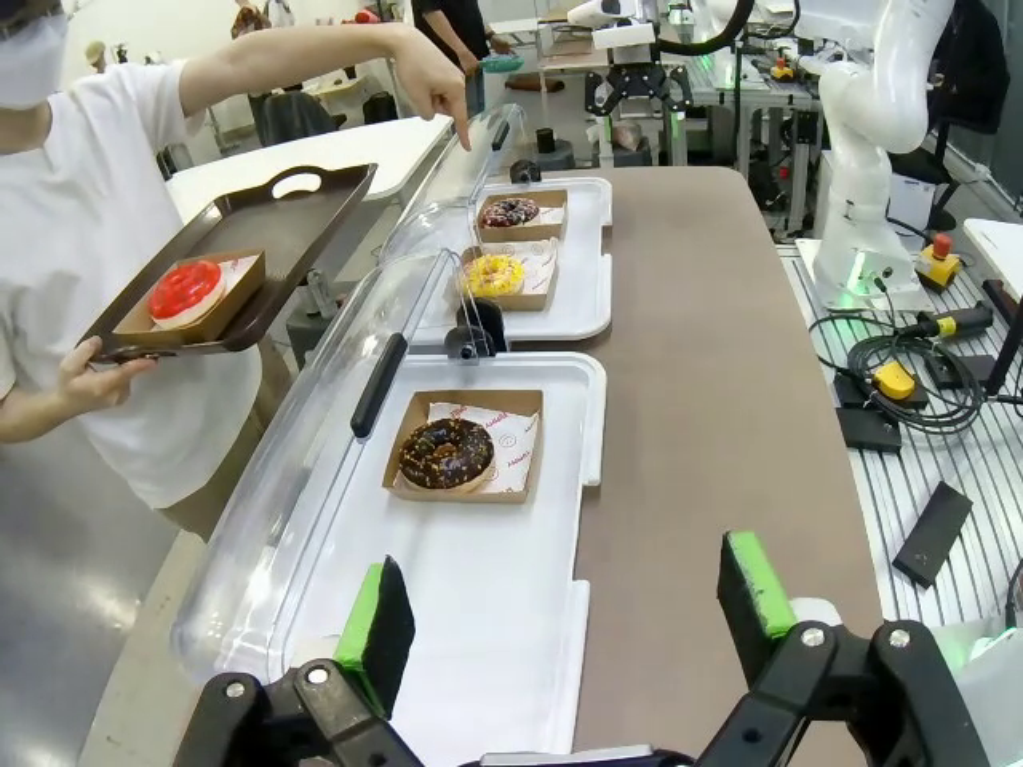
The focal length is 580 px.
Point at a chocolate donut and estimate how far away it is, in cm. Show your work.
Pixel: (449, 454)
Endpoints: (400, 455), (493, 455)
Size in pixels = 493 - 400 = 93 px
True size: about 9.1 cm
Distance = focal length * true size / size in pixels = 580 * 9.1 / 93 = 56.8 cm
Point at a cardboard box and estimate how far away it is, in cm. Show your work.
Pixel: (513, 400)
Endpoints: (392, 446), (541, 446)
Size in pixels = 541 - 392 = 149 px
True size: about 14.9 cm
Distance = focal length * true size / size in pixels = 580 * 14.9 / 149 = 58.0 cm
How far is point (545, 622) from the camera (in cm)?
44.1
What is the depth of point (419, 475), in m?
0.537
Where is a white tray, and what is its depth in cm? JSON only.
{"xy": [577, 312], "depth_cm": 72.3}
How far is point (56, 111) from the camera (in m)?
0.474
